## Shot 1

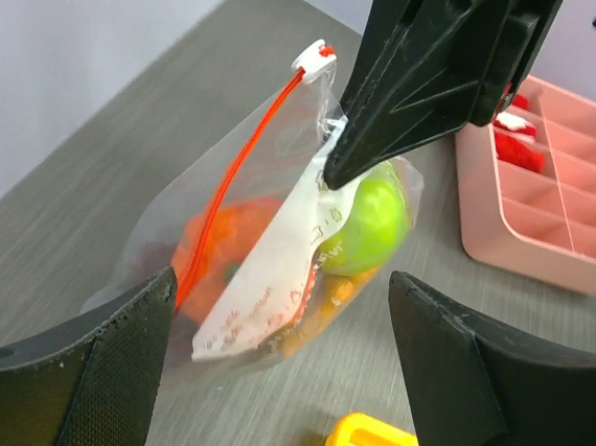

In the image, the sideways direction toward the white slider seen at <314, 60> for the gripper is right.
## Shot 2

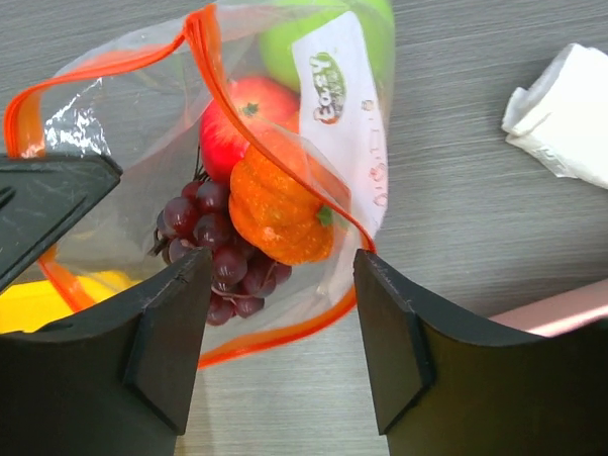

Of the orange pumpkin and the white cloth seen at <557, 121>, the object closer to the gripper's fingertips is the orange pumpkin.
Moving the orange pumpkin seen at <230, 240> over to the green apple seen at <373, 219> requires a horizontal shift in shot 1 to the right.
